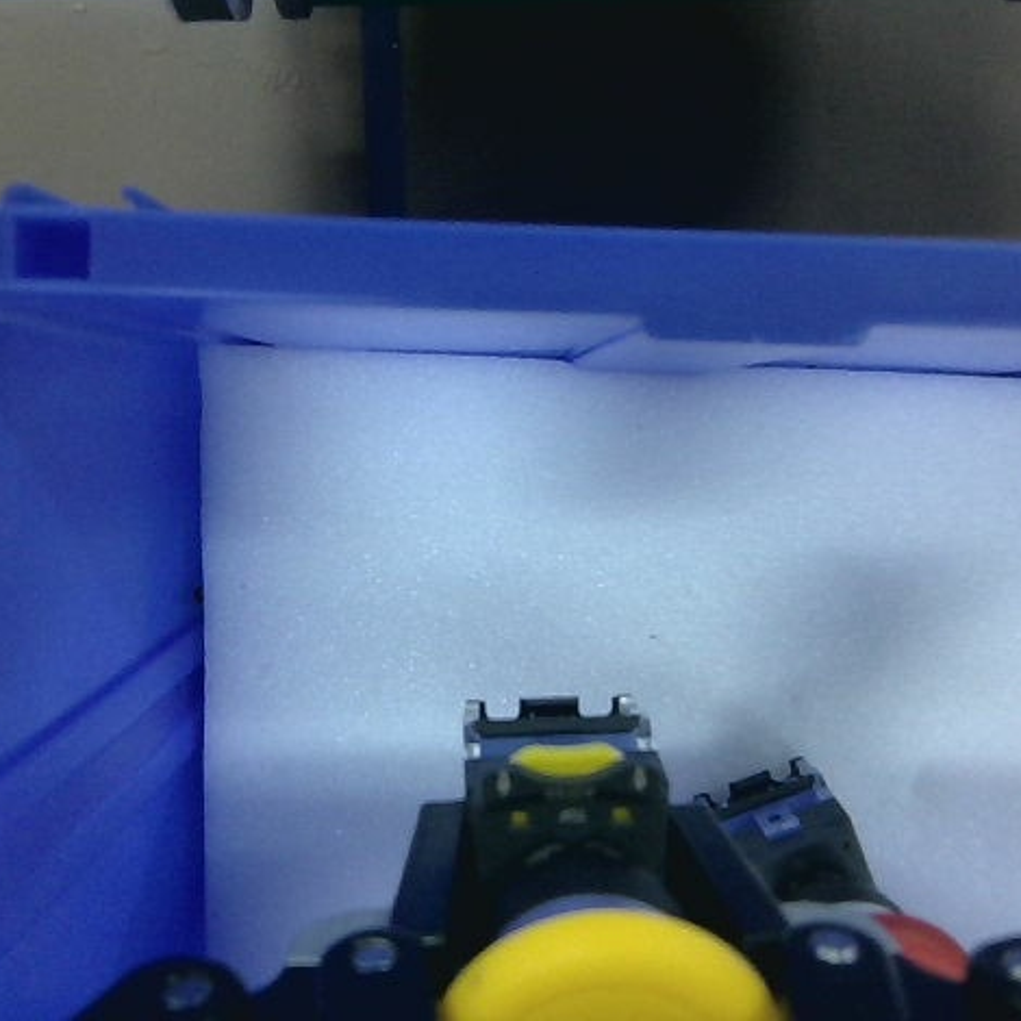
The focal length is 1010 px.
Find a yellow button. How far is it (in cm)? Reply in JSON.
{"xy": [594, 985], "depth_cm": 10.7}
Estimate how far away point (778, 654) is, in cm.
25.4
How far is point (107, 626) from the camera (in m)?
0.208
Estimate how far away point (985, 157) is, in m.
0.270
